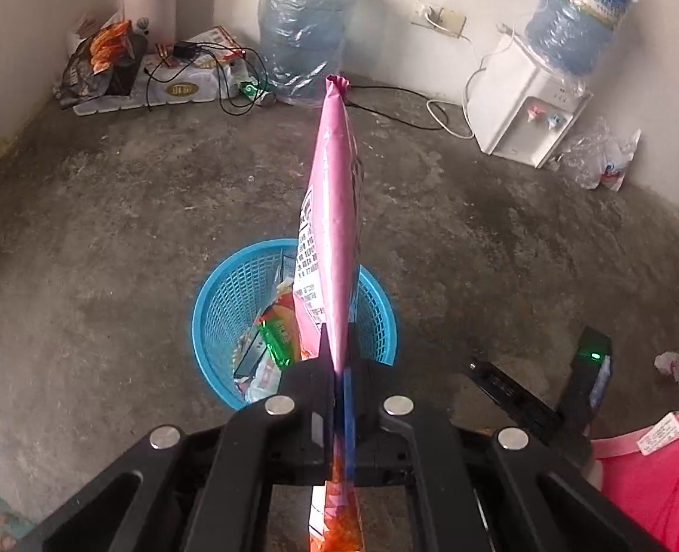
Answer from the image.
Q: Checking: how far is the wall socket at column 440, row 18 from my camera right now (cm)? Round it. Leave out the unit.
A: 93
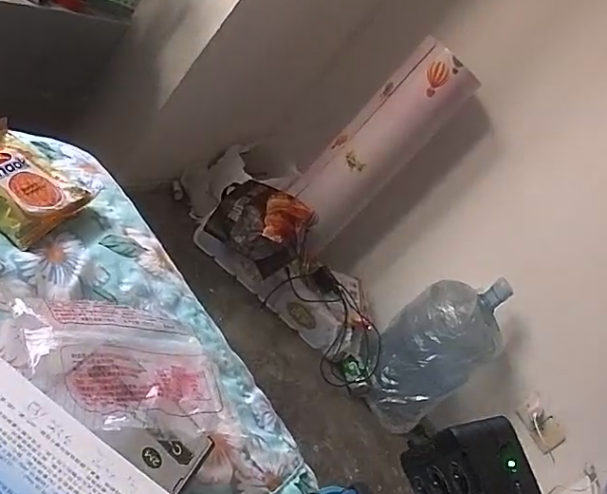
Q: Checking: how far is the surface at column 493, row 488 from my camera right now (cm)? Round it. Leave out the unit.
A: 22
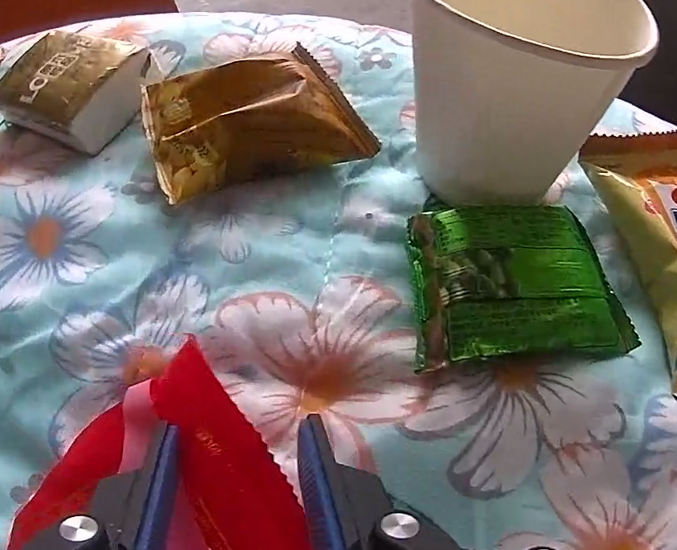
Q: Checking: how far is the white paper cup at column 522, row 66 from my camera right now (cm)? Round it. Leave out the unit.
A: 11
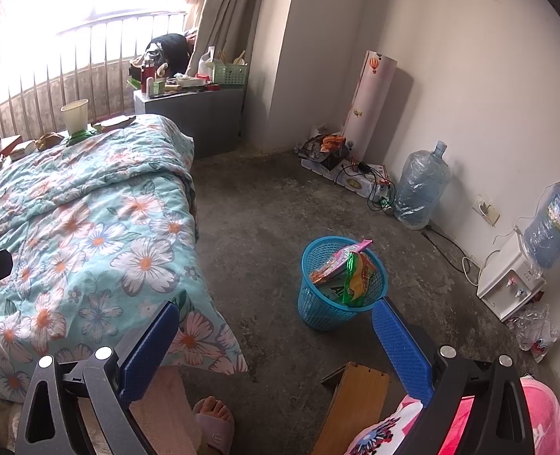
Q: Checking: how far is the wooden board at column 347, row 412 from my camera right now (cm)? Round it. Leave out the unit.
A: 38
